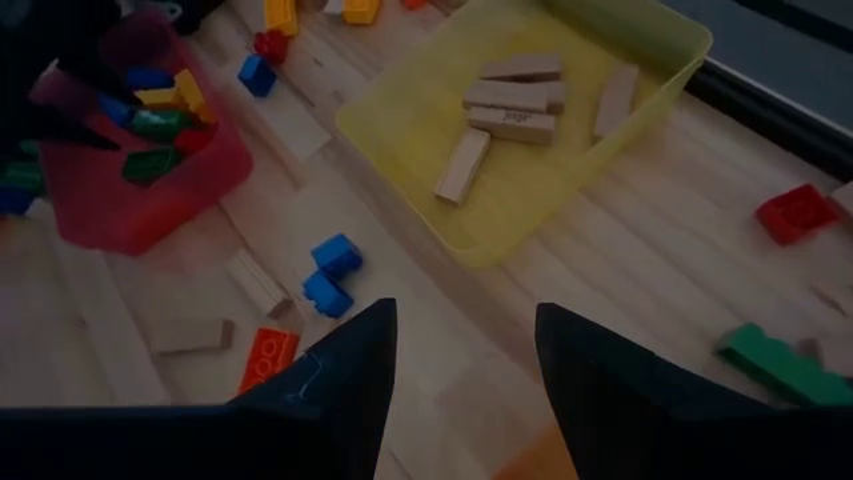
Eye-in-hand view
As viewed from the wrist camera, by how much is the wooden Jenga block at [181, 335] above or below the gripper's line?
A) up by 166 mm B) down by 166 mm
B
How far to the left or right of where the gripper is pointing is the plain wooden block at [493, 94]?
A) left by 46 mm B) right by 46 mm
B
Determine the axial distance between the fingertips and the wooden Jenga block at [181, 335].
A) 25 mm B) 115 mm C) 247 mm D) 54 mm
C
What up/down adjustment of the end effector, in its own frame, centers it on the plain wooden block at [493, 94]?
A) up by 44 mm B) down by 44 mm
A
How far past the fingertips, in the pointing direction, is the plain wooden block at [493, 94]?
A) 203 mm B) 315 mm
B
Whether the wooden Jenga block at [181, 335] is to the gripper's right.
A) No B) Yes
A
